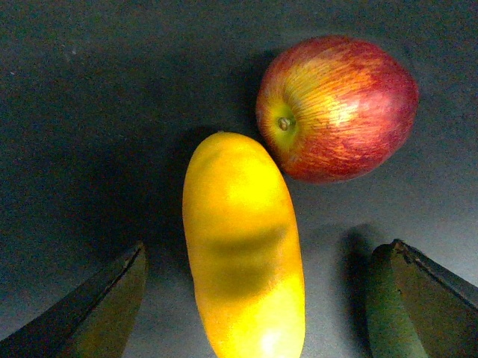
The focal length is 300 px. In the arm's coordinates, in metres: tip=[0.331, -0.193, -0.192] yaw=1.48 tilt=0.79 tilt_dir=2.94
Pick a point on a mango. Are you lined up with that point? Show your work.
Mango: at (243, 247)
Where the gripper would land if lowered straight down: (253, 250)
Error right in the image ≈ -0.004 m
Error up in the image ≈ 0.002 m
Image right, in the arm's axes = (cos(yaw), sin(yaw)) = (cos(1.48), sin(1.48)) = (0.091, 0.996)
Image up, in the arm's axes = (-sin(yaw), cos(yaw)) = (-0.996, 0.091)
Move = error right × image right + error up × image up = -0.004 × (0.091, 0.996) + 0.002 × (-0.996, 0.091) = (-0.002, -0.004) m
Goal = tip + move = (0.331, -0.193) + (-0.002, -0.004) = (0.329, -0.197) m
Length of the move = √((-0.002)² + (-0.004)²) = 0.004 m
Lined up (within 0.02 m)? 0.004 < 0.02, so yes
